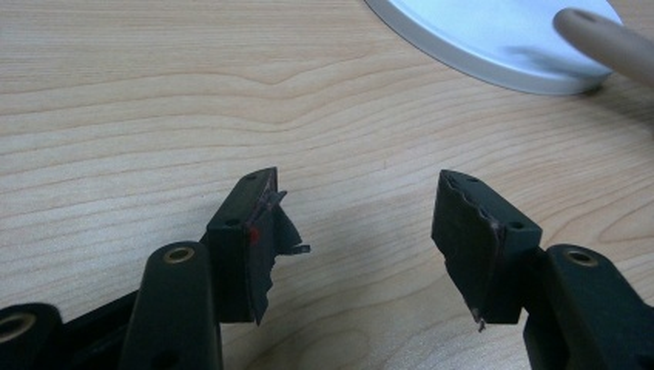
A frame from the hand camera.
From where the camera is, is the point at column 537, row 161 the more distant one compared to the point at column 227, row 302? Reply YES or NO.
YES

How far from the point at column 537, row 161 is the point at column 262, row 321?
Looks like 156 millimetres.

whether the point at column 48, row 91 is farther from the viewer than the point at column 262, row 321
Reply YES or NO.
YES

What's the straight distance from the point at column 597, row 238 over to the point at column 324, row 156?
Looks like 133 millimetres.

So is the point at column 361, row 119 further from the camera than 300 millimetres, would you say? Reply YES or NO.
NO

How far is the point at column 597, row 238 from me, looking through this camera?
Somewhere near 154 millimetres.

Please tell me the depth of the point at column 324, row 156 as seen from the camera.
Its depth is about 149 millimetres.

